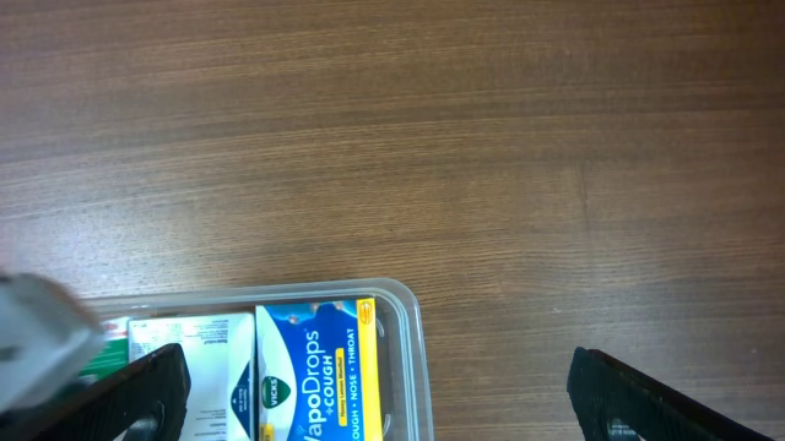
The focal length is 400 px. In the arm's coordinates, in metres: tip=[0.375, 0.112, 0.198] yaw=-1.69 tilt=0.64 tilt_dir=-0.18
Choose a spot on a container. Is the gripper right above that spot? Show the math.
Container: pixel (405, 386)
Spot straight below the gripper: (378, 326)
Gap right in the picture ≈ 0.020 m
Gap up in the picture ≈ -0.045 m
Picture right, in the arm's axes = (cos(yaw), sin(yaw)) = (cos(-1.69), sin(-1.69)) = (-0.119, -0.993)
Picture up, in the arm's axes = (-sin(yaw), cos(yaw)) = (0.993, -0.119)
Move = gap right * picture right + gap up * picture up = 0.020 * (-0.119, -0.993) + (-0.045) * (0.993, -0.119) = (-0.047, -0.015) m
Goal = tip + move = (0.375, 0.112) + (-0.047, -0.015) = (0.328, 0.097) m
Distance to move = sqrt((-0.047)^2 + (-0.015)^2) = 0.049 m
Lined up (within 0.02 m)? 0.049 >= 0.02, so no
